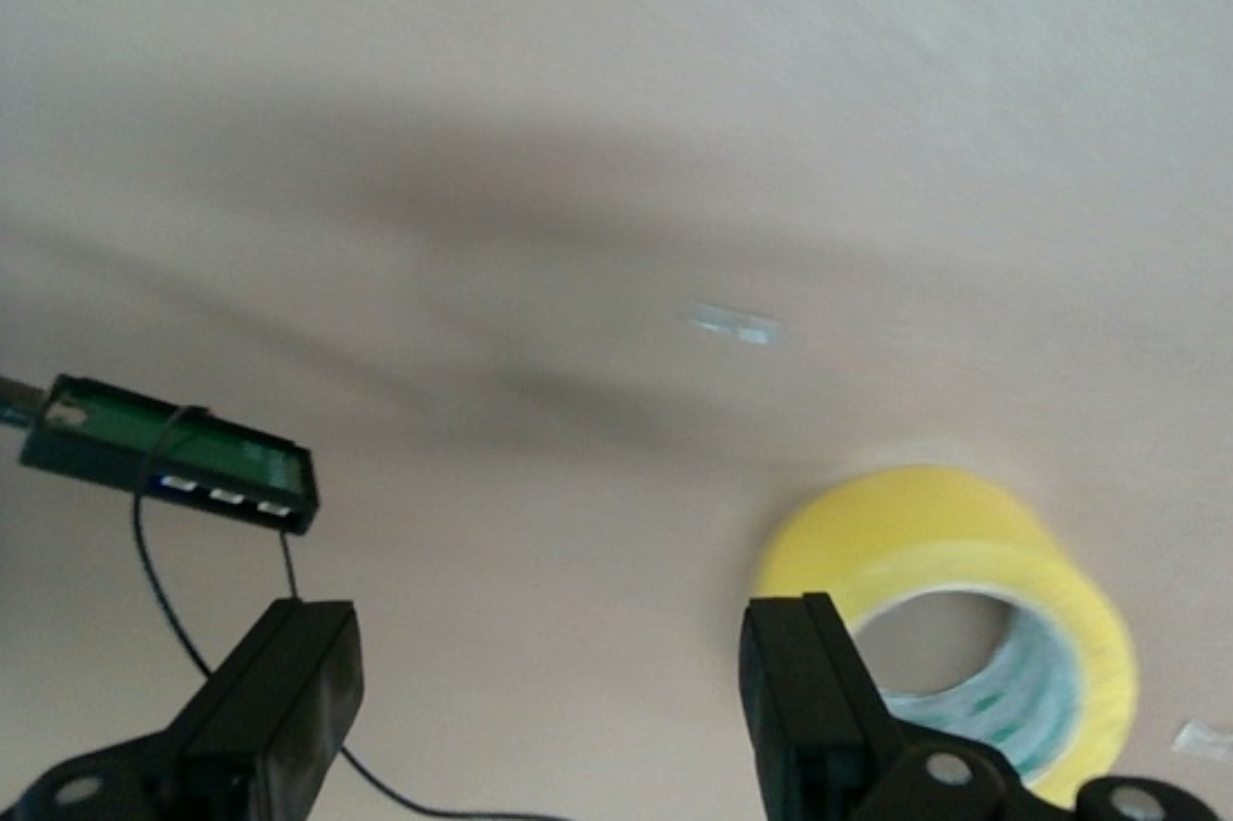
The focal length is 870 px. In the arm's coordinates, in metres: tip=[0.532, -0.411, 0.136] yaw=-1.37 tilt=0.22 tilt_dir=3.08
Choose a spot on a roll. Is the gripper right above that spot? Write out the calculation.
Roll: pixel (958, 542)
Going straight down, the gripper lands at: (599, 379)
Gap right in the image: about 0.111 m
Gap up in the image: about -0.039 m
Image right, in the arm's axes = (cos(yaw), sin(yaw)) = (cos(-1.37), sin(-1.37)) = (0.199, -0.980)
Image up, in the arm's axes = (-sin(yaw), cos(yaw)) = (0.980, 0.199)
Move = gap right * image right + gap up * image up = 0.111 * (0.199, -0.980) + (-0.039) * (0.980, 0.199) = (-0.016, -0.117) m
Goal = tip + move = (0.532, -0.411) + (-0.016, -0.117) = (0.516, -0.528) m
Distance to move = sqrt((-0.016)^2 + (-0.117)^2) = 0.118 m
Lined up (within 0.02 m)? 0.118 >= 0.02, so no
